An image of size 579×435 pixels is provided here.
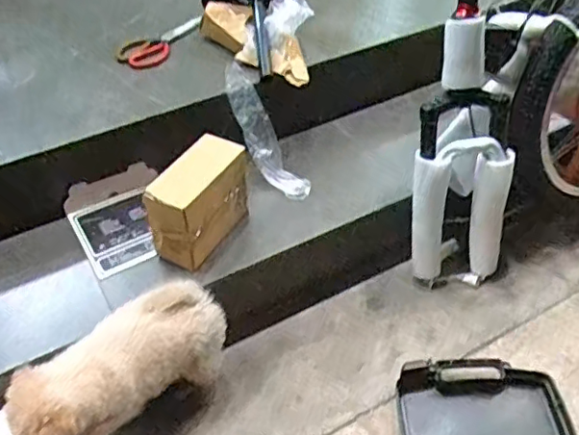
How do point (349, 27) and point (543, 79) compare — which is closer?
point (543, 79)

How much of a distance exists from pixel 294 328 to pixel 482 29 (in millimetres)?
598

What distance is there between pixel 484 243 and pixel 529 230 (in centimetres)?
13.8

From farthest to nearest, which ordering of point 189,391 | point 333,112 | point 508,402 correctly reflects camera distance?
point 333,112, point 189,391, point 508,402

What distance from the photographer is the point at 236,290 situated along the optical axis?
1.031 m

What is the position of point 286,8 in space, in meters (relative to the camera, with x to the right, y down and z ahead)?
(-0.006, -0.390, 1.097)

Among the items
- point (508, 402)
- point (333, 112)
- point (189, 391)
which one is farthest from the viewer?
point (333, 112)

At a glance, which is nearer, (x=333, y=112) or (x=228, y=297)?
(x=228, y=297)

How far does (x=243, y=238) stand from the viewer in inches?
41.47

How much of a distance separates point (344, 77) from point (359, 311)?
478 millimetres

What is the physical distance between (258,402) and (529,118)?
2.206 feet

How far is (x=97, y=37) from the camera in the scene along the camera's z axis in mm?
1144

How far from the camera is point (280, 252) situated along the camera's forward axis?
1072mm

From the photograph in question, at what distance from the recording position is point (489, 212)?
105.7 centimetres

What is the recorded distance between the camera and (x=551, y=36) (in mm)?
950

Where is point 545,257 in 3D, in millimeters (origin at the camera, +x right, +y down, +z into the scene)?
(509, 79, 1168)

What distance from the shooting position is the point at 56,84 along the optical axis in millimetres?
1065

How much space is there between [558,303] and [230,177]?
0.653 metres

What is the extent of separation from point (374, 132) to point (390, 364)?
46.0 centimetres

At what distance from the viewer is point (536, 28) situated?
3.141 ft

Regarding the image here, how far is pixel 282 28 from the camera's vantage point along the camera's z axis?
43.40 inches

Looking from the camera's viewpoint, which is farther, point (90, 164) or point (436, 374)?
point (90, 164)

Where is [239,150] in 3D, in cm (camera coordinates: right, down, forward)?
(-8.4, -11.1, 97.5)
